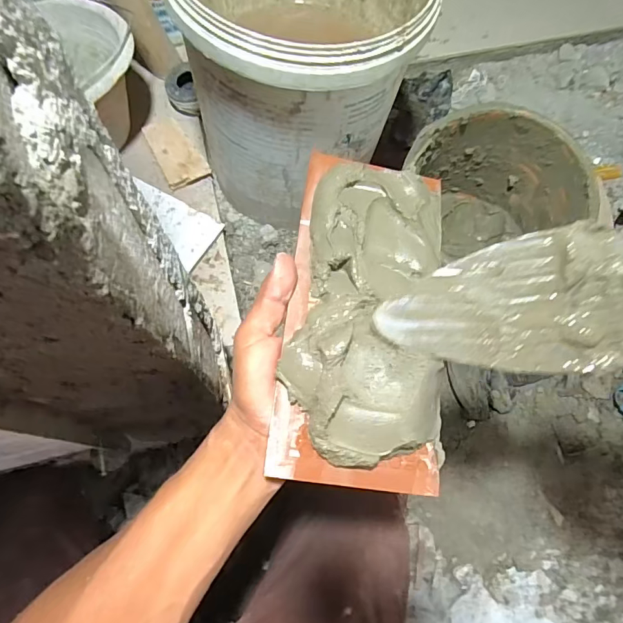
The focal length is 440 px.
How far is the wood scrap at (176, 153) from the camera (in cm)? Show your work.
Edge pixels: (157, 117), (191, 184)
Physical size: about 12.9 cm
Size in the image = sqrt((191 - 157)^2 + (184 - 117)^2) = 75 px
Depth = focal length * physical size / size in the image = 440 * 12.9 / 75 = 75.7 cm
